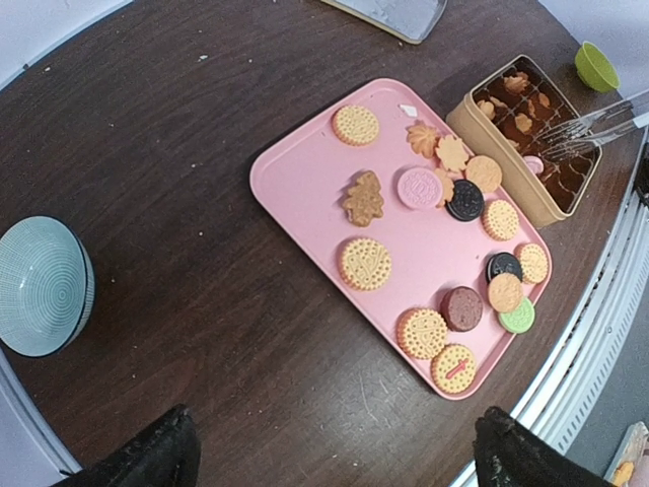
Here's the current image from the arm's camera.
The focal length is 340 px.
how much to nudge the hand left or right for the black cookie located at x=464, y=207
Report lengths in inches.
Right 5 in
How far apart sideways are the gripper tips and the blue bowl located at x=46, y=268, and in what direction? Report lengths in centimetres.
Left 25 cm
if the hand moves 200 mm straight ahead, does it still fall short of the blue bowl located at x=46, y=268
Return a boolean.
False
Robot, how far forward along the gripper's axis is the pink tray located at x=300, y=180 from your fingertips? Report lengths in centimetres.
25 cm
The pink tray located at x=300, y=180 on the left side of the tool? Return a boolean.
True
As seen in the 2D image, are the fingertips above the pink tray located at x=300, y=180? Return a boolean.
False
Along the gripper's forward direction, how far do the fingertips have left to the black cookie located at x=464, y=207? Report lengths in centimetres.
27 cm
